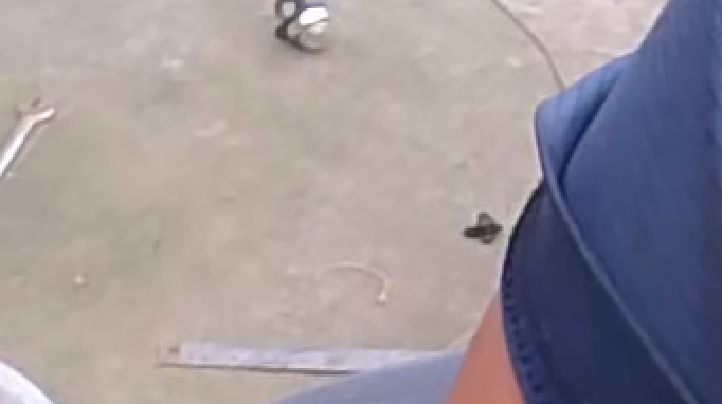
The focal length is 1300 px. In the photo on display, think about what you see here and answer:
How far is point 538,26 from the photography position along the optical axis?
1309 millimetres

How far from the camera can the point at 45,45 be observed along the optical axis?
3.986ft

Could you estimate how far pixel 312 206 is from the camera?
1094 mm

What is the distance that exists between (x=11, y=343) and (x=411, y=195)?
360mm

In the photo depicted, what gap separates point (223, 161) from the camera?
1.121 meters

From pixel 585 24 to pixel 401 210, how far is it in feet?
1.080

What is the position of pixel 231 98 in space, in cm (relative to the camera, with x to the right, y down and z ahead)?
(-11.9, -9.6, 119.0)

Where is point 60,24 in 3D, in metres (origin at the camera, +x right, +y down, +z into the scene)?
(-0.295, -0.174, 1.245)

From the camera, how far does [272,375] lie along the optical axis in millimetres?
945

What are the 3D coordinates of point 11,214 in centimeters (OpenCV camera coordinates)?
(-28.9, 1.1, 105.2)

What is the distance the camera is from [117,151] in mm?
1107

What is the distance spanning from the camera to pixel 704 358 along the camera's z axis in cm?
17.5

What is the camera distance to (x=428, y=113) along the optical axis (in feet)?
3.929

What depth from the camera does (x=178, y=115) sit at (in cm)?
116.0
